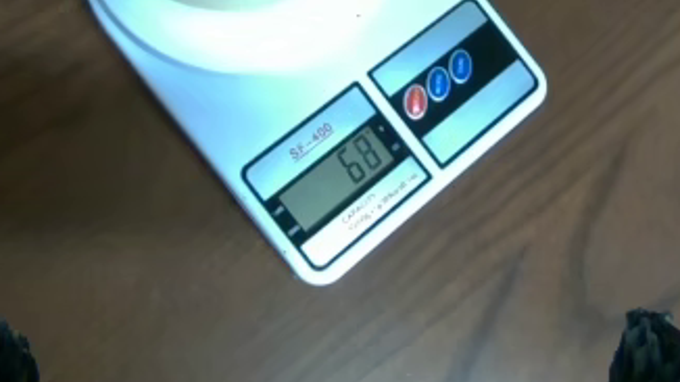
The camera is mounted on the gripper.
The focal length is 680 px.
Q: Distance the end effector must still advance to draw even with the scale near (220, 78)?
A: 8.0 in
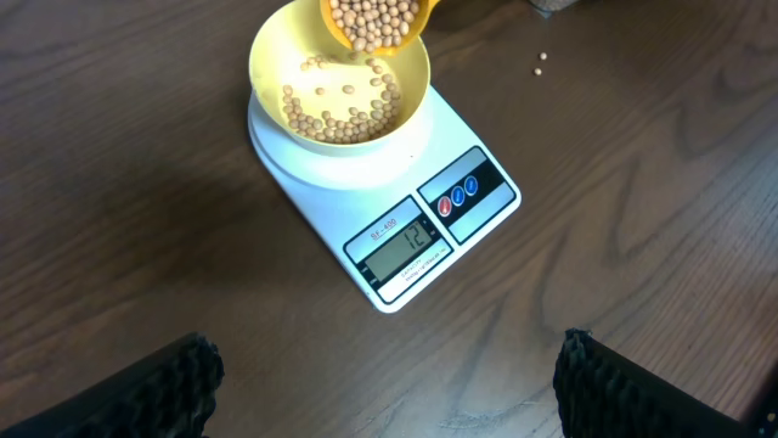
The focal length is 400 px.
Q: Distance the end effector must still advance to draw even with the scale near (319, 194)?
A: 8.0 in
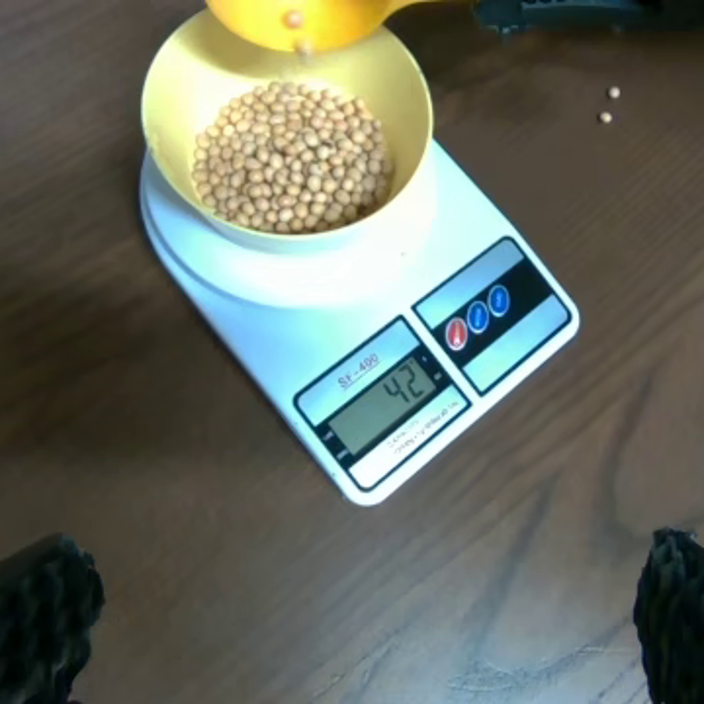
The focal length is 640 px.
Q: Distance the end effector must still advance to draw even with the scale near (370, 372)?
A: 7.5 in
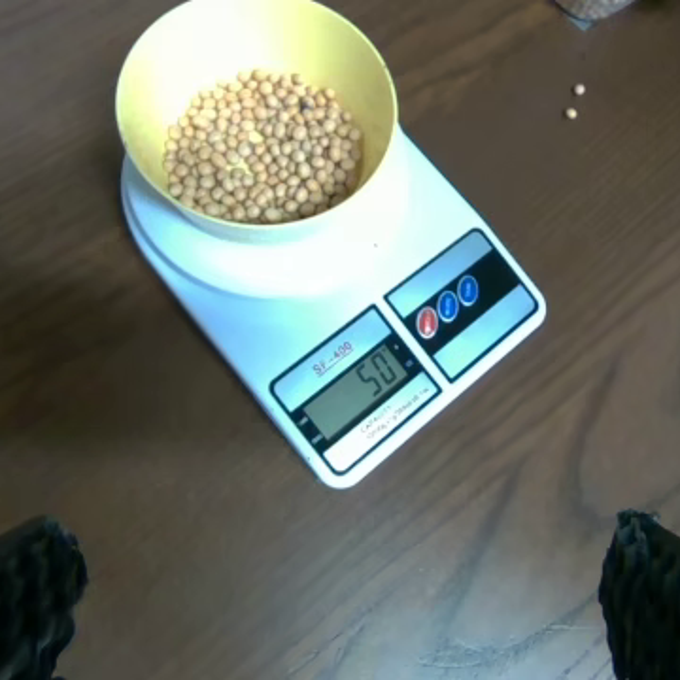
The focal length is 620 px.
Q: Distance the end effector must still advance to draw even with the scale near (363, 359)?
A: 7.6 in
